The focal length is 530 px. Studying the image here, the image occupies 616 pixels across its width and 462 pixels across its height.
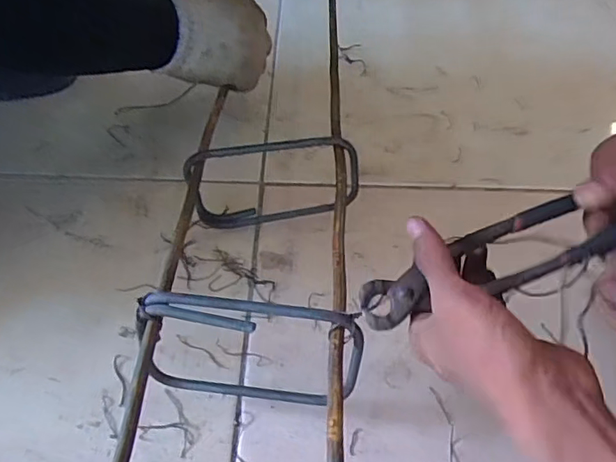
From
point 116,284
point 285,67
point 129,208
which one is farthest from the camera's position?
point 285,67

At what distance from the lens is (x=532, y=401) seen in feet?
0.753

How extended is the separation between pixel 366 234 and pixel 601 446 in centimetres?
28.6

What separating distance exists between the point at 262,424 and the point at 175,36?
31.5 centimetres

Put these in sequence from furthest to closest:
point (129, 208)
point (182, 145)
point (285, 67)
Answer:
point (285, 67) → point (182, 145) → point (129, 208)

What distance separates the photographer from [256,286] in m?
0.443

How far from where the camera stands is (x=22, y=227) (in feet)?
1.528

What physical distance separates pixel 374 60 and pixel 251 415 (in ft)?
1.542

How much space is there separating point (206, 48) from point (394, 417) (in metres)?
0.334

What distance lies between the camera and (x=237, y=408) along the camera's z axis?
0.375m

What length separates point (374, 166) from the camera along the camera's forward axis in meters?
0.543

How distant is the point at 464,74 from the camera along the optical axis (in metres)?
0.653

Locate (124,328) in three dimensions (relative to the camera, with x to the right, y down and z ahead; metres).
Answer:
(-0.142, 0.076, 0.409)

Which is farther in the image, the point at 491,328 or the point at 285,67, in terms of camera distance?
the point at 285,67

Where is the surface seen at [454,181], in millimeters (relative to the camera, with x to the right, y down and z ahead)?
(148, -50, 535)

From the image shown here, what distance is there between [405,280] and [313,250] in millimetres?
165

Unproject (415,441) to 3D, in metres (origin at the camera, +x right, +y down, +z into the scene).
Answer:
(0.074, 0.145, 0.363)

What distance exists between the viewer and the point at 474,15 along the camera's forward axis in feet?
2.626

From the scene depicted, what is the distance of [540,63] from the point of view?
0.696 meters

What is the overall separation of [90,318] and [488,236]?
11.94 inches

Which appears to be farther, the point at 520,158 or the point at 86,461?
the point at 520,158

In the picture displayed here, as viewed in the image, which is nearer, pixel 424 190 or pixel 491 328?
pixel 491 328

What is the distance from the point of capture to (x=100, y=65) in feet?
1.464
